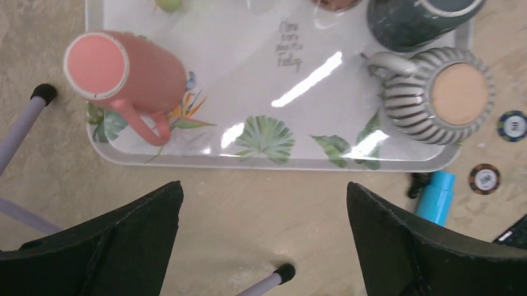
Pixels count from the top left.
<question>If this image loads line by line from the bottom up, which of the dark grey mug near x=417, y=9 or the ribbed grey mug near x=438, y=83 appears on screen first? Return JSON.</question>
<answer>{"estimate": "the ribbed grey mug"}</answer>
<question>Sweeping the ribbed grey mug near x=438, y=83 away from the salmon mug near x=125, y=73 means moving it which way in the image, left or right? Return JSON.</question>
<answer>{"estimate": "right"}</answer>
<question>From the camera's angle, does the ribbed grey mug near x=438, y=83 head right if it's pushed away from the salmon mug near x=125, y=73? Return JSON.</question>
<answer>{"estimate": "yes"}</answer>
<question>If the gripper ignored the item closer to the image's top edge, which of the dark grey mug near x=417, y=9 or the salmon mug near x=125, y=73 would it pick? Return JSON.</question>
<answer>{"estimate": "the salmon mug"}</answer>
